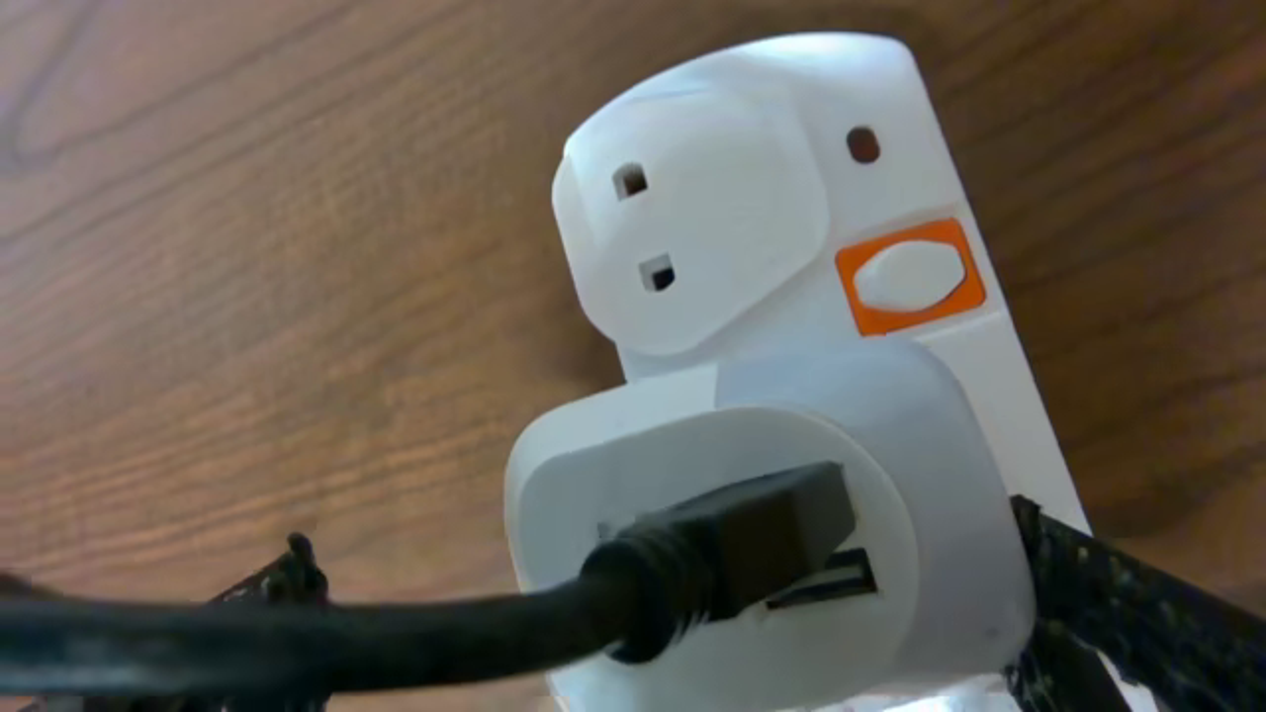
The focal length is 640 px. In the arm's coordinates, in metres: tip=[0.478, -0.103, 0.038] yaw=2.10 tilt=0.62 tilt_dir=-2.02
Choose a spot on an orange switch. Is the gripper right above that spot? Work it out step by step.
Orange switch: pixel (910, 277)
Going straight down, the gripper lands at: (709, 529)
Offset right in the image: about 0.041 m
Offset up in the image: about 0.048 m
Image right, in the arm's axes = (cos(yaw), sin(yaw)) = (cos(2.10), sin(2.10)) = (-0.505, 0.863)
Image up, in the arm's axes = (-sin(yaw), cos(yaw)) = (-0.863, -0.505)
Move = offset right * image right + offset up * image up = 0.041 * (-0.505, 0.863) + 0.048 * (-0.863, -0.505) = (-0.062, 0.011) m
Target = tip + move = (0.478, -0.103) + (-0.062, 0.011) = (0.416, -0.092) m
Distance to move = sqrt((-0.062)^2 + 0.011^2) = 0.063 m
Lined up (within 0.02 m)? 0.063 >= 0.02, so no
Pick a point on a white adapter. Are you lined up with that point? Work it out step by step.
White adapter: pixel (732, 455)
Going straight down, the gripper lands at: (709, 529)
Offset right in the image: about 0.018 m
Offset up in the image: about 0.021 m
Image right, in the arm's axes = (cos(yaw), sin(yaw)) = (cos(2.10), sin(2.10)) = (-0.505, 0.863)
Image up, in the arm's axes = (-sin(yaw), cos(yaw)) = (-0.863, -0.505)
Move = offset right * image right + offset up * image up = 0.018 * (-0.505, 0.863) + 0.021 * (-0.863, -0.505) = (-0.027, 0.005) m
Target = tip + move = (0.478, -0.103) + (-0.027, 0.005) = (0.451, -0.098) m
Distance to move = sqrt((-0.027)^2 + 0.005^2) = 0.027 m
Lined up (within 0.02 m)? 0.027 >= 0.02, so no
